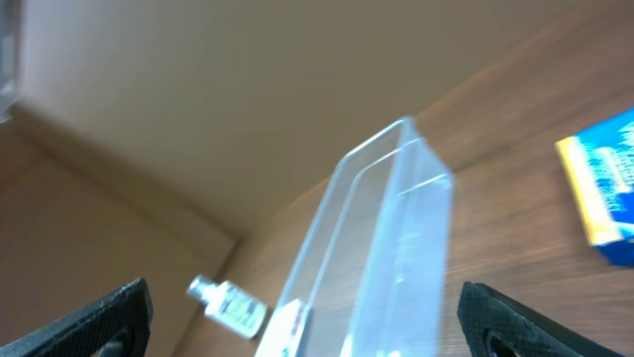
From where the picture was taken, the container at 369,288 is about 23.4 cm away.
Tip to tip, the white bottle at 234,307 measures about 13.7 cm.
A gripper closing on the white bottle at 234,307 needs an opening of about 6.2 cm.
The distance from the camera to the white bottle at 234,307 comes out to 53.9 cm.
